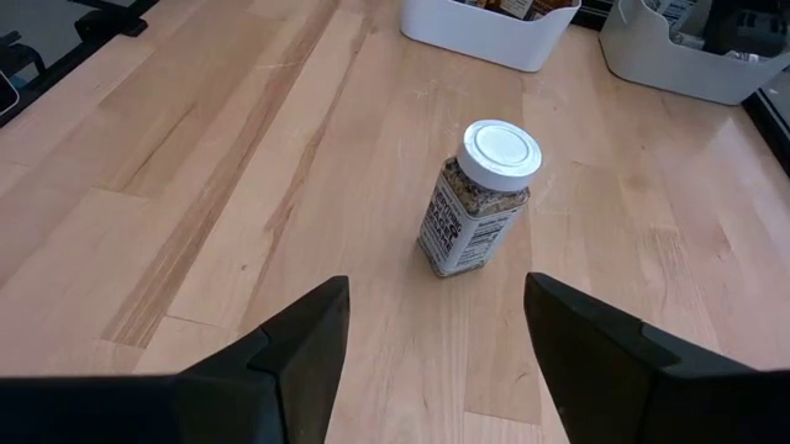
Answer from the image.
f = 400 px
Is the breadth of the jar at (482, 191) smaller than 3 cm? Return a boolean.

False

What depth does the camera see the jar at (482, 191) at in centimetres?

21.9

